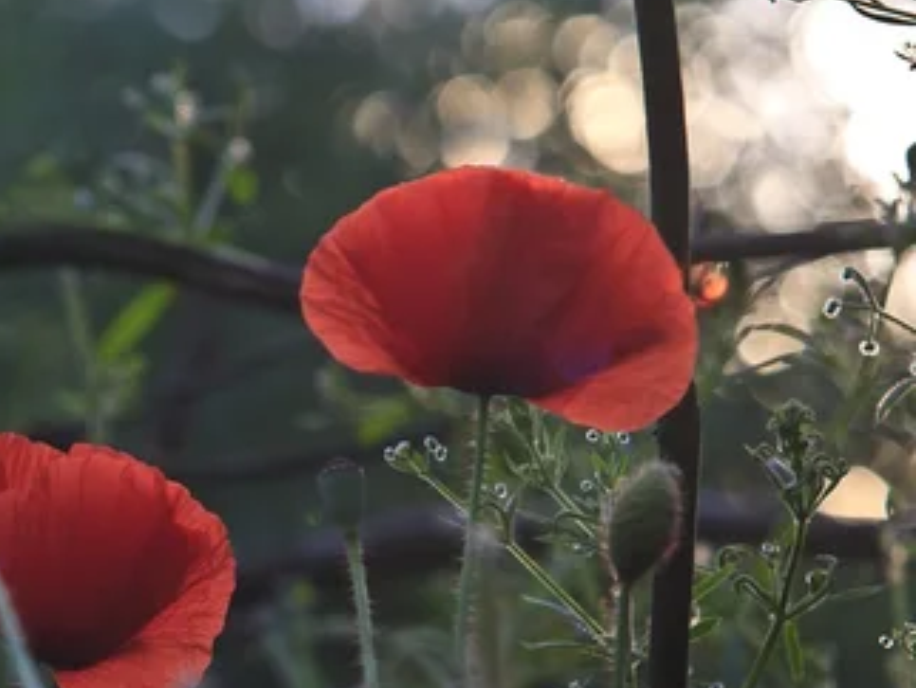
### Report the depth value at the spot at [669, 169]. Report lengths in cm.
63.5

### From this vantage point, how far off is the green stem at pixel [9, 641], in cm?
55.2

### what's the real distance the seed pod at pixel [644, 521] to the poppy petal at pixel [507, 294]
Report lengths in cm.
6.4

### Work out how far the seed pod at pixel [644, 521] is from the camera's viewpoint. Report lengths in cm.
57.4

### distance from camera to the poppy petal at pixel [507, 294], in cm?
62.0

### how far apart the hairy flower stem at pixel [749, 680] and the green stem at pixel [9, 641]
Report lengths in cm.
16.0

